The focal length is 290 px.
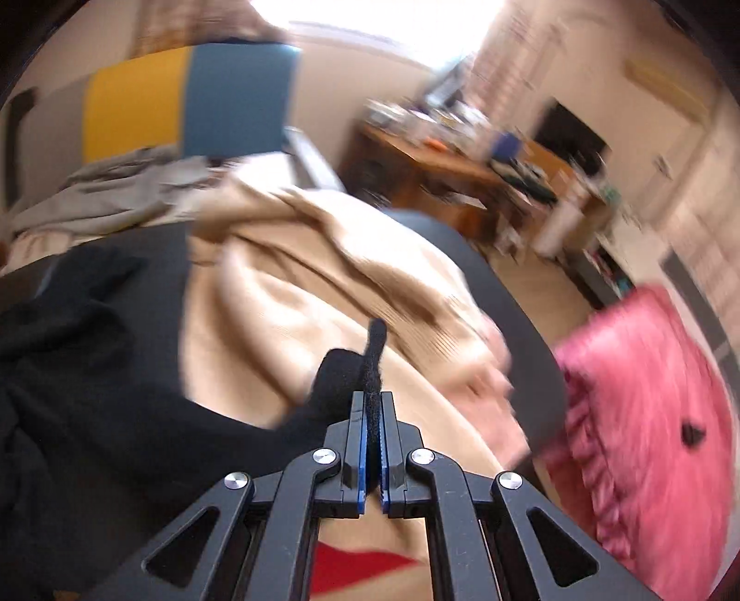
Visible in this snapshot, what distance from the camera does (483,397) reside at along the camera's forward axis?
0.26 metres

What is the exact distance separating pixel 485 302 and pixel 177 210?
2.491 ft

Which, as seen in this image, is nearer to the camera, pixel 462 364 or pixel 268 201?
pixel 462 364

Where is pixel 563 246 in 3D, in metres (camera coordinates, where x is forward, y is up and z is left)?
(1.894, 0.630, -1.598)

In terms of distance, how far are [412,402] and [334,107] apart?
131.5 cm

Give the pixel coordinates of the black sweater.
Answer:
(93, 393)

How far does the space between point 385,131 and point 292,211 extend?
1.01 metres

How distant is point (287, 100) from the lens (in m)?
0.72

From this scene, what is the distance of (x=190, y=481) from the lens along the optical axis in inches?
6.44

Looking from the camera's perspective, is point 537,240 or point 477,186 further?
point 537,240

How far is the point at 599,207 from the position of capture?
1.67m

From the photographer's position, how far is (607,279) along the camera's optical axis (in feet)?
5.21

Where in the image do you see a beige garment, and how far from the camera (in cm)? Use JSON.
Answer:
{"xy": [324, 287], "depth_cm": 26.1}

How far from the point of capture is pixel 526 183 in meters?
1.22

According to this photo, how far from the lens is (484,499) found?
6.3 cm

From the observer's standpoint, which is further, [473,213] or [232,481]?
[473,213]

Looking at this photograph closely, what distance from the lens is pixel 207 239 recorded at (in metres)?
0.33

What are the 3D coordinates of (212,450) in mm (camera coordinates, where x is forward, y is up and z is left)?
(179, -99, 122)

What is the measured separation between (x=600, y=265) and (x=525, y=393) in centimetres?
211.3

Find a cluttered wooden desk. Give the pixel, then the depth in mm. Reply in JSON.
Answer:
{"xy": [440, 167], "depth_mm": 899}
